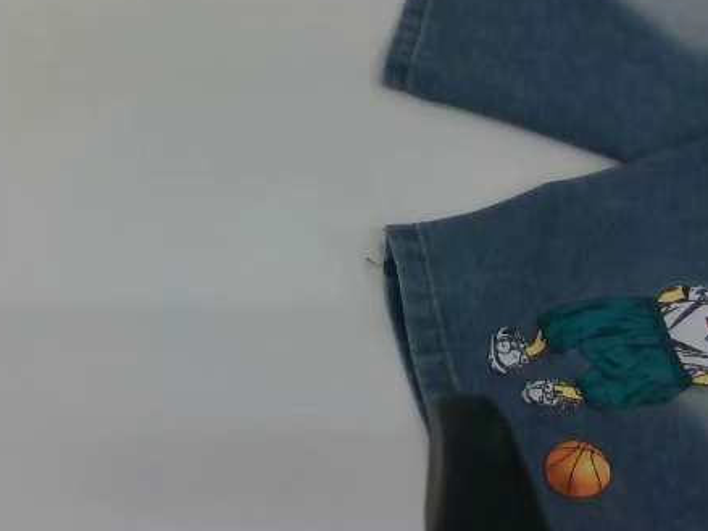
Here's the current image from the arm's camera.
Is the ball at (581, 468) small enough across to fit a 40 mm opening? yes
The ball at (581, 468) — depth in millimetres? approx. 443 mm
